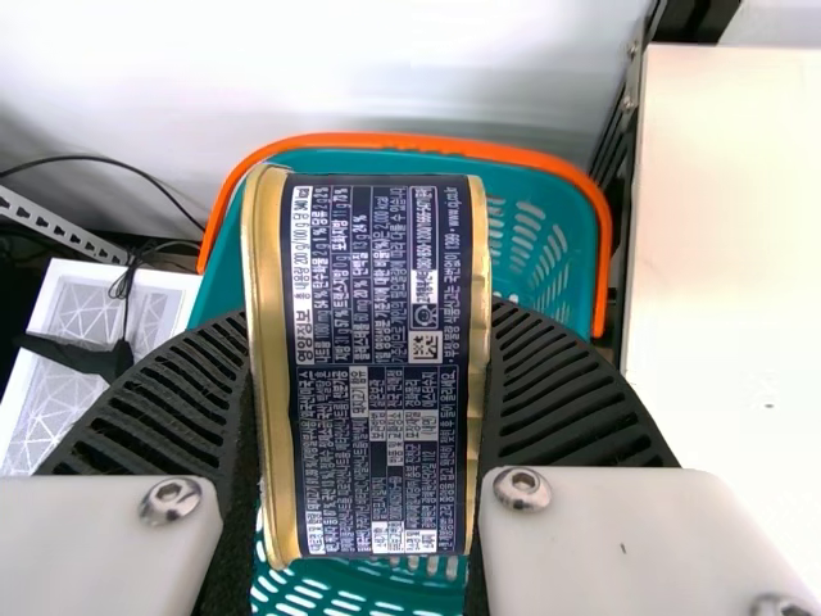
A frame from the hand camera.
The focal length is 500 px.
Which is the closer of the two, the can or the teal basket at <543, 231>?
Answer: can
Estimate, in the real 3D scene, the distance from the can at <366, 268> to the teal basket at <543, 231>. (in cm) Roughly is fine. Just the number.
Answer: 33
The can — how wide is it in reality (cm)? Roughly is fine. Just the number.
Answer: 5
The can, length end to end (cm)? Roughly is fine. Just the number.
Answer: 8
